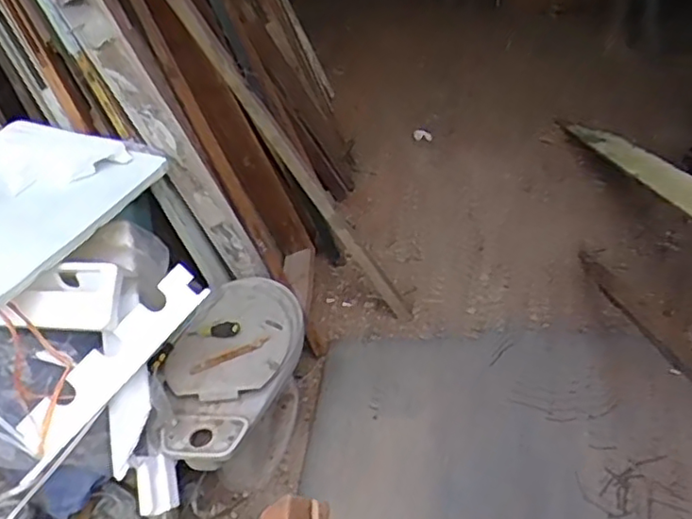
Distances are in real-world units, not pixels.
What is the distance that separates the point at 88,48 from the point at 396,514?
143.8cm

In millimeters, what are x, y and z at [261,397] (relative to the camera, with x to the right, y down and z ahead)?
(-206, 335, 1497)

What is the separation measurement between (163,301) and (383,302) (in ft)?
3.500

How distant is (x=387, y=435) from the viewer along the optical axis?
187.4 cm

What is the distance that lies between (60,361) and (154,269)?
12.25 inches

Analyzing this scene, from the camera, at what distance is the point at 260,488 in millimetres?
1726

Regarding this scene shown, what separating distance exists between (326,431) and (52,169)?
109.0 cm

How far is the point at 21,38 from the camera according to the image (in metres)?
1.686

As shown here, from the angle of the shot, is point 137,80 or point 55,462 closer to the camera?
point 55,462

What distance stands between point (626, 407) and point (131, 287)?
4.746 ft

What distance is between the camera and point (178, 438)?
4.737 ft

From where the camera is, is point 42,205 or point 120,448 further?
point 42,205

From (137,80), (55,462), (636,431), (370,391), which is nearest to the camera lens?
(55,462)

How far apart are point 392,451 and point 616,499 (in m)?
0.612

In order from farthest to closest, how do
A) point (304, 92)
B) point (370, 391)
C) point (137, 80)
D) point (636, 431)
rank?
1. point (304, 92)
2. point (370, 391)
3. point (636, 431)
4. point (137, 80)

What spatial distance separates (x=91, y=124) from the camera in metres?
1.805

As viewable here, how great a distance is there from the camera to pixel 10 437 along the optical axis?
4.432ft

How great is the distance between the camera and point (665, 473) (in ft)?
5.527

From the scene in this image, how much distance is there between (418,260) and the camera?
2.508 metres

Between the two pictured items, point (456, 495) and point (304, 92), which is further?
point (304, 92)

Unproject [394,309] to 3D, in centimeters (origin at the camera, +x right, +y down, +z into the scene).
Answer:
(18.0, 18.6, 231.2)

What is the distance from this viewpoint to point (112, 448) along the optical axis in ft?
4.603

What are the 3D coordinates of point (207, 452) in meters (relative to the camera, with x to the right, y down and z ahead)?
(-0.314, 0.436, 1.396)
